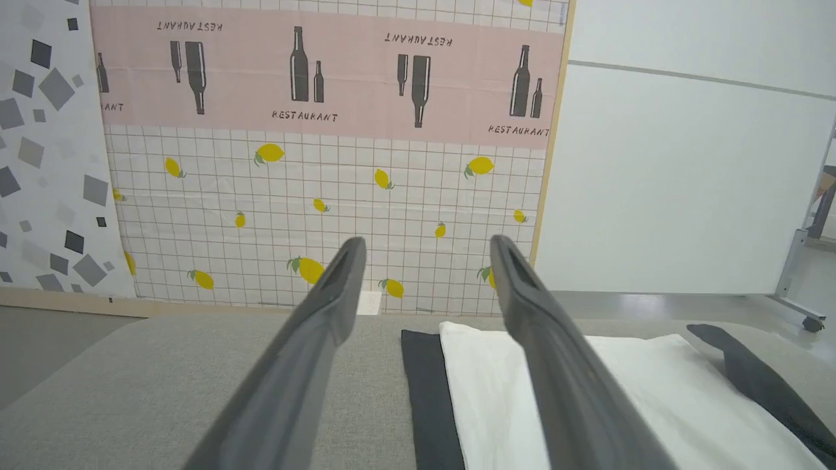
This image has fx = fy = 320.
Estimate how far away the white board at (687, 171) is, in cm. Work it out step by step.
Real span ≈ 77.9 cm
Edge pixels: (670, 291), (701, 81)
Apparent span = √((701 - 670)² + (291 - 81)²) = 212 px
Distance from the camera = focal length × real span / apparent span = 320 × 77.9 / 212 = 117.6 cm
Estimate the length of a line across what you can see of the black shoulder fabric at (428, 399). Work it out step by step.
Real span ≈ 4.2 cm
Edge pixels: (411, 402), (450, 397)
Apparent span = √((450 - 411)² + (402 - 397)²) = 39 px
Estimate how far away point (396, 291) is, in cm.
103.1
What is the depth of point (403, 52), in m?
0.834
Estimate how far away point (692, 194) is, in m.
1.138
